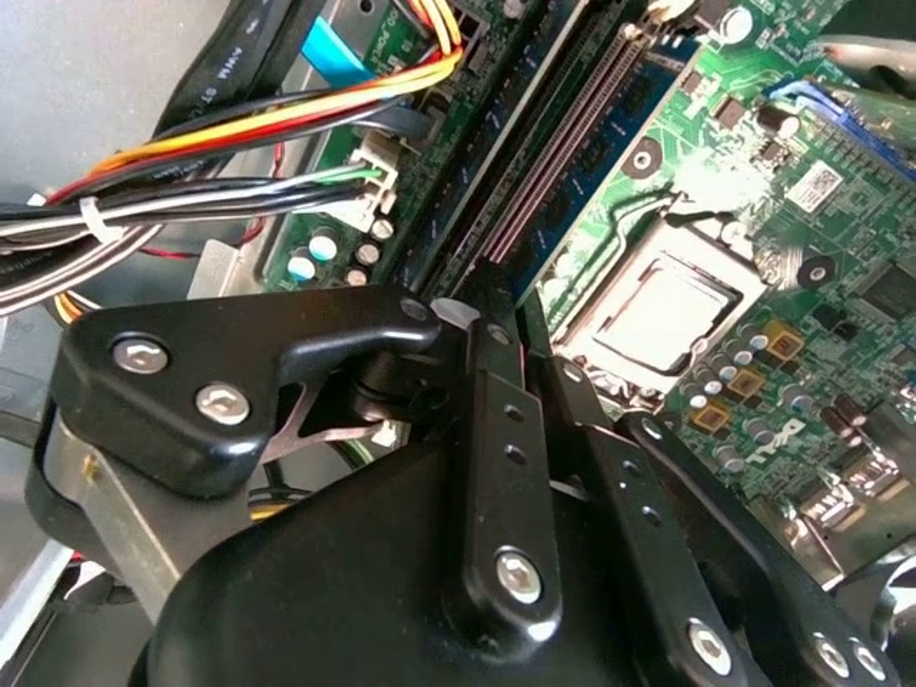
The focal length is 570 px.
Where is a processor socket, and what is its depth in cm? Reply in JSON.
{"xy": [681, 289], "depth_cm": 18.1}
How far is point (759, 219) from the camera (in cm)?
17.3
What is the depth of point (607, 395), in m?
0.206
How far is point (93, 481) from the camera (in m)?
0.073
